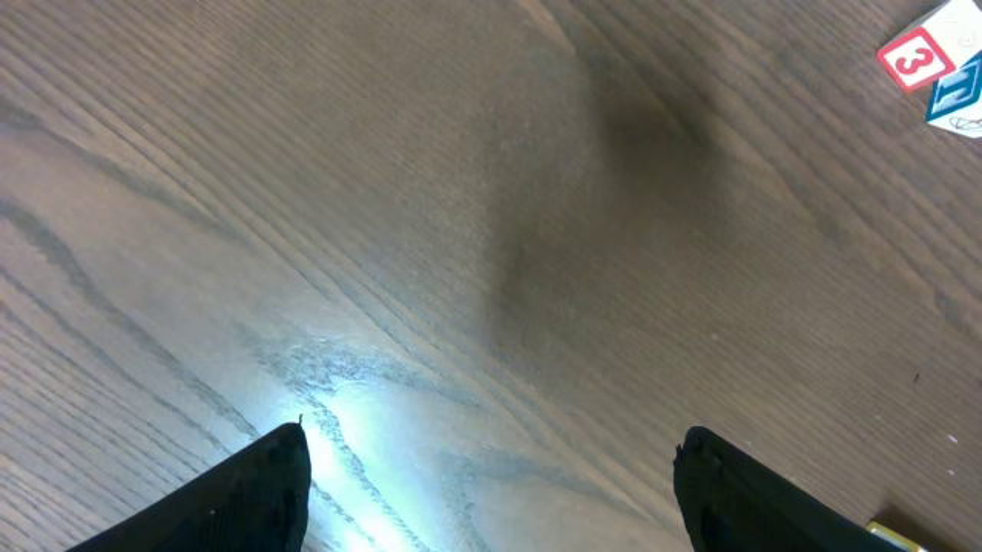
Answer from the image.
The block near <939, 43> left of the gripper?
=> no
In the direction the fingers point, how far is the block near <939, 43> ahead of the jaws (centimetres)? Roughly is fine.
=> 21
